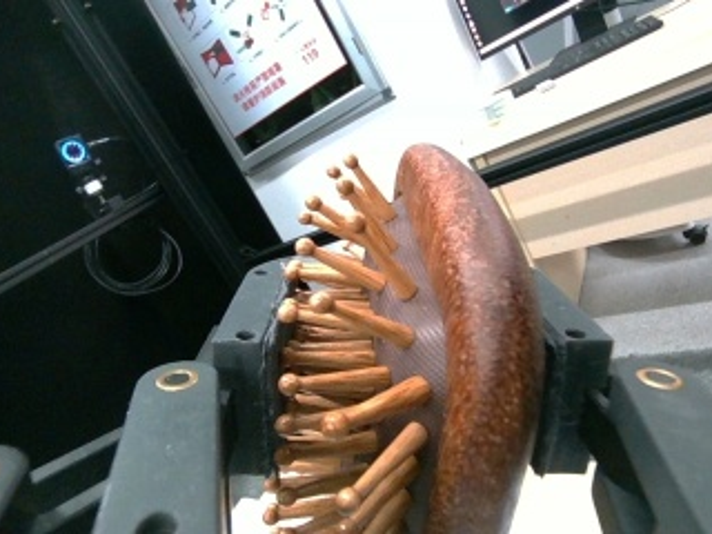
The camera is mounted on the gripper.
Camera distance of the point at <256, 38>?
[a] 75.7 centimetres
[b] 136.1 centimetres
b
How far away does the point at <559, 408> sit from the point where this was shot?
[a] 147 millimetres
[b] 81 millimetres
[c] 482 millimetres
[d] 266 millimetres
b
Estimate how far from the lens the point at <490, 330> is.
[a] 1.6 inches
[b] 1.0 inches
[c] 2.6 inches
c
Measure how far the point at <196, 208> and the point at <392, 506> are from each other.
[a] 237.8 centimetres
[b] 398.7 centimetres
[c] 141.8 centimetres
c
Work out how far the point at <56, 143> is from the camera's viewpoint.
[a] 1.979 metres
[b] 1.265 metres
b
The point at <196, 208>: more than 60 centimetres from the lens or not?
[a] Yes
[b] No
a
